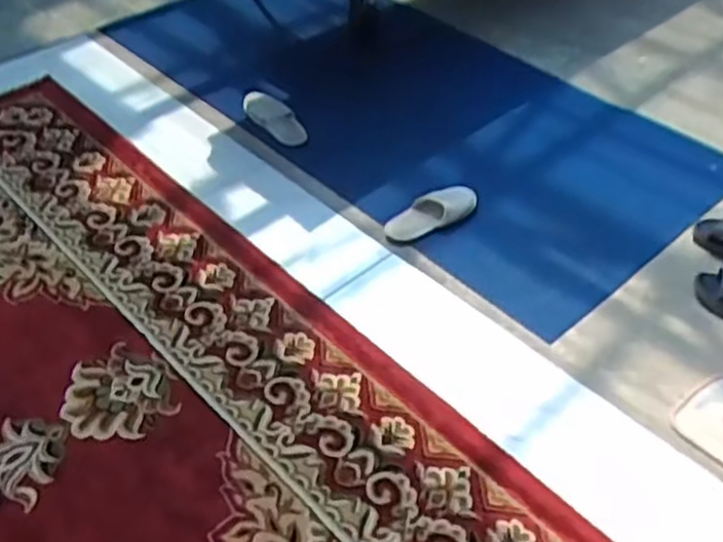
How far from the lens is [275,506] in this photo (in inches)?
51.12

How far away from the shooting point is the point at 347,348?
1.531 metres

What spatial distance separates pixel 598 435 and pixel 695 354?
1.003 feet

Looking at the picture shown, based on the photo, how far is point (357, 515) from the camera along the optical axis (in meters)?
1.300

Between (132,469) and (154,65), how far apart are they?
3.777 ft

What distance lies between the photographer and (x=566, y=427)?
146.9cm

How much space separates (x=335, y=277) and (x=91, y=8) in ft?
3.853

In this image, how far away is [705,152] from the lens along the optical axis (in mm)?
1994

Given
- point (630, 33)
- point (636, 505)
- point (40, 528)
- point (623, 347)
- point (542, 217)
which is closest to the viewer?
point (40, 528)

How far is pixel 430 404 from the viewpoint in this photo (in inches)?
57.58

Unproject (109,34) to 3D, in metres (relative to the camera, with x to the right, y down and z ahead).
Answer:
(-0.687, -0.645, 2.075)

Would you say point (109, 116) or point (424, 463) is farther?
point (109, 116)

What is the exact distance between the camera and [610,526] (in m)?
1.373

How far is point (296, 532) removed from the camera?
1270mm

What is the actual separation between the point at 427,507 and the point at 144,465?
501 mm

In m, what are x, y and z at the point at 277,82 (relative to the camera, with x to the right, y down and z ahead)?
(-0.220, -0.495, 2.001)

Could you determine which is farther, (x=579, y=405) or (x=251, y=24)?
(x=251, y=24)

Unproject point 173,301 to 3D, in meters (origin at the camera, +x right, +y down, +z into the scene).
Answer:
(-0.388, 0.062, 1.569)

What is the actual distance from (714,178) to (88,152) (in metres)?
1.557

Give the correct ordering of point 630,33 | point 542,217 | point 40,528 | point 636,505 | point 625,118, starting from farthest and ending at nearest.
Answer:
1. point 630,33
2. point 625,118
3. point 542,217
4. point 636,505
5. point 40,528

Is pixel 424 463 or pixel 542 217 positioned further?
pixel 542 217

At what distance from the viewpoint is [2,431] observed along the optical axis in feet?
4.454

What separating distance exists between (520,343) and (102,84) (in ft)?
4.238
